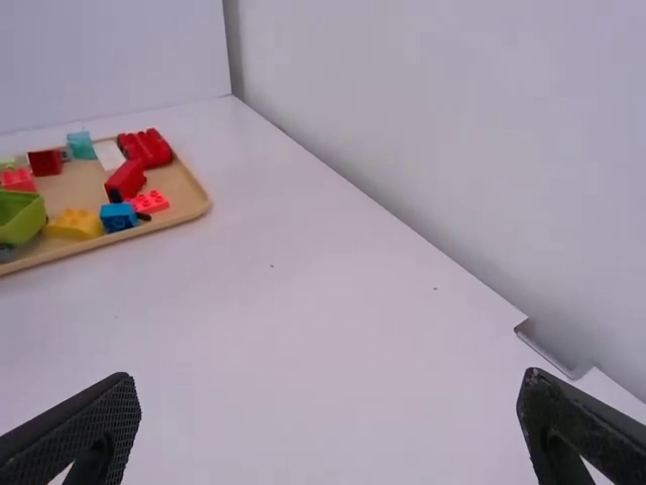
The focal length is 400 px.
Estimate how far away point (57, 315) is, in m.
0.363
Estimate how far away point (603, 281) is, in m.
0.343
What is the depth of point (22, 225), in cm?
40.8
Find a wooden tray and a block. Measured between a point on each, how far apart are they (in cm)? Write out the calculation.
Wooden tray: at (75, 189), depth ≈ 52.2 cm
Block: at (79, 224), depth ≈ 43.4 cm
Offset across the image ≈ 8.0 cm
Depth offset = 52.2 − 43.4 = 8.8 cm
Distance = √(offset across the image² + depth offset²) = √(8.0² + 8.8²) = 11.9 cm
